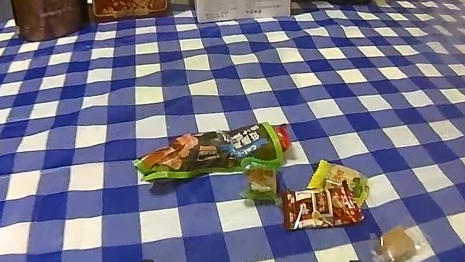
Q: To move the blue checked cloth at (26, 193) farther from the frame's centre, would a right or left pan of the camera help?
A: Right
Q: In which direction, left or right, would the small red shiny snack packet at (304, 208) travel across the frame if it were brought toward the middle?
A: Left
